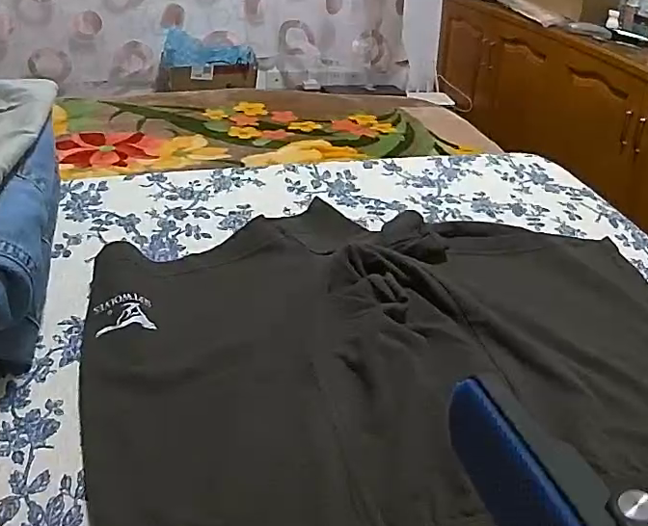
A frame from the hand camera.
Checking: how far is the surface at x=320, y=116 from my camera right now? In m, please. 1.477m
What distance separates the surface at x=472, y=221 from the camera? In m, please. 0.508m
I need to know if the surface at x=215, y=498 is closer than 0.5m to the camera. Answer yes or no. yes
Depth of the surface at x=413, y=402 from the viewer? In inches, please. 12.3in
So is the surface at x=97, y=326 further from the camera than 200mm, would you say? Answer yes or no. yes
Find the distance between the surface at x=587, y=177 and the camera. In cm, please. 168.6cm
